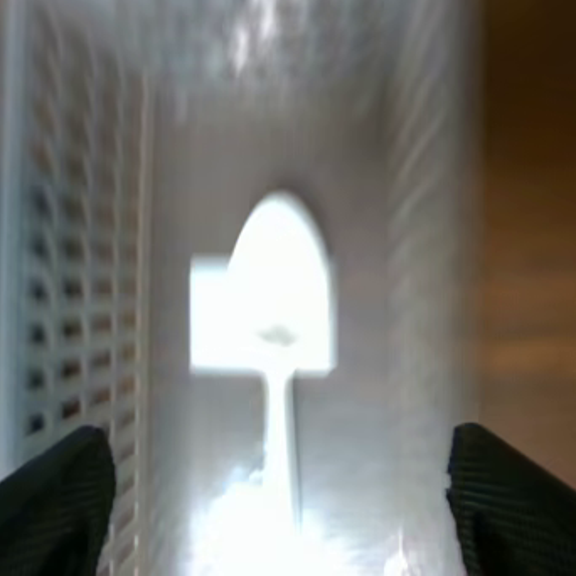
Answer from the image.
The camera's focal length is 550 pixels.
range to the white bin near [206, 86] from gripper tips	18.3 cm
